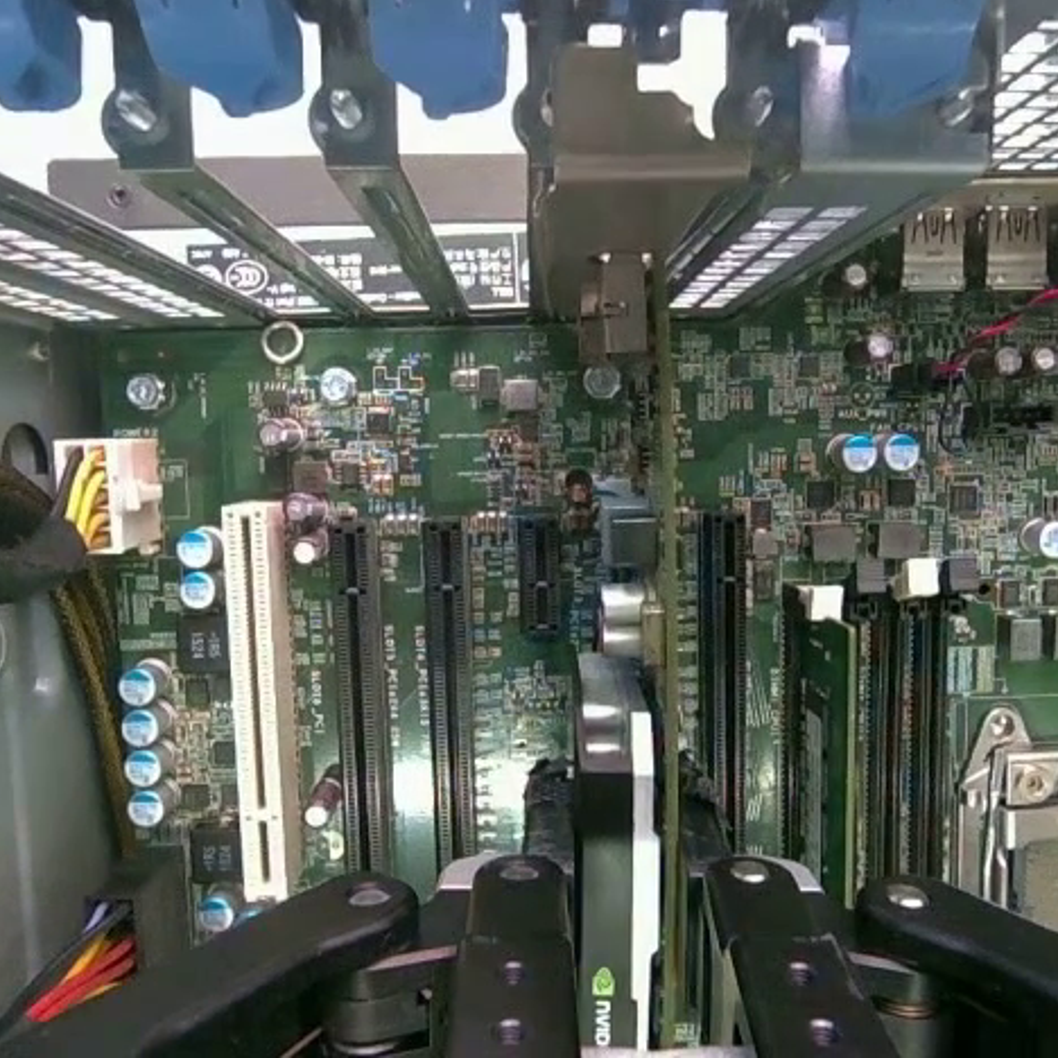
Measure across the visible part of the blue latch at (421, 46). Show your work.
Physical size ≈ 1.1 cm
Opposite edges: (374, 46), (505, 46)
Size in pixels = 505 - 374 = 131 px
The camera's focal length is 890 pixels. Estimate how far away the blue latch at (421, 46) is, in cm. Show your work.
Distance = focal length · physical size / size in pixels = 890 · 1.1 / 131 = 7.5 cm
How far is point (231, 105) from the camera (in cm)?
8.2
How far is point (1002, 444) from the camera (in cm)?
20.4
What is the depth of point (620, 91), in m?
0.089
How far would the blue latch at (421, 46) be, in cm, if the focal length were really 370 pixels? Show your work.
Distance = focal length · physical size / size in pixels = 370 · 1.1 / 131 = 3.1 cm
